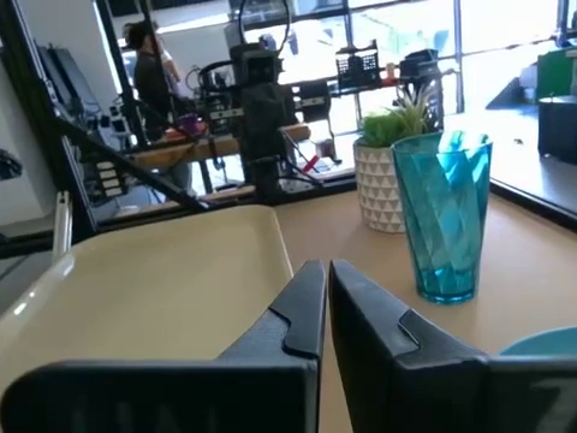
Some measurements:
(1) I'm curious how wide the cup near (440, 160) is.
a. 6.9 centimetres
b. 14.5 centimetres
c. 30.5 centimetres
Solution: a
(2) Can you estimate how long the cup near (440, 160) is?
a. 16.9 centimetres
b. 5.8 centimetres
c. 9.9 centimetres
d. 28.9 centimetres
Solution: a
